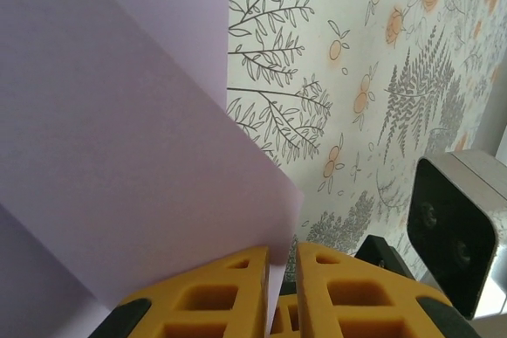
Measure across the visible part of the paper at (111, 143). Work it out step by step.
True span: about 3.9 cm
Edges: (25, 227), (184, 72)
Apparent span = sqrt((184 - 25)^2 + (227 - 72)^2) = 222 px
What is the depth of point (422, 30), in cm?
21.4
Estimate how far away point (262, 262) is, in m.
0.080
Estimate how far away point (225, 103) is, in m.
0.099
